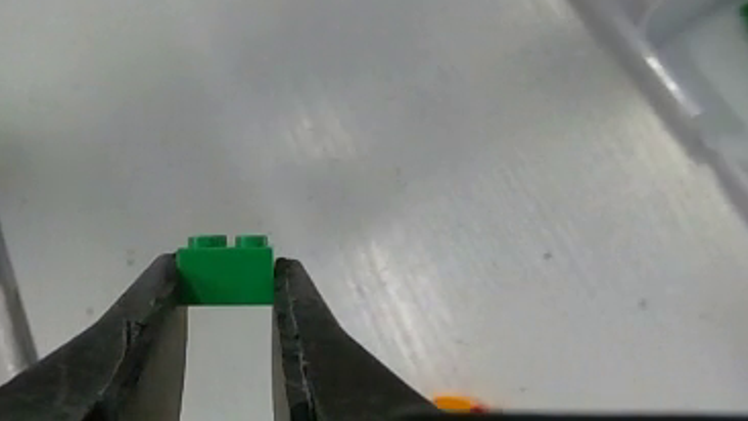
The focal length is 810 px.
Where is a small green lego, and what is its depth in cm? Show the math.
Location: (225, 270)
Endpoints: (176, 270), (272, 270)
Size in the image = 272 - 176 = 96 px
Real size ~ 1.6 cm
Depth = focal length * real size / size in the image = 810 * 1.6 / 96 = 13.5 cm
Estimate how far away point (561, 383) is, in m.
0.330
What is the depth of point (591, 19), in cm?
35.1
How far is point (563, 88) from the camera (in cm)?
35.3
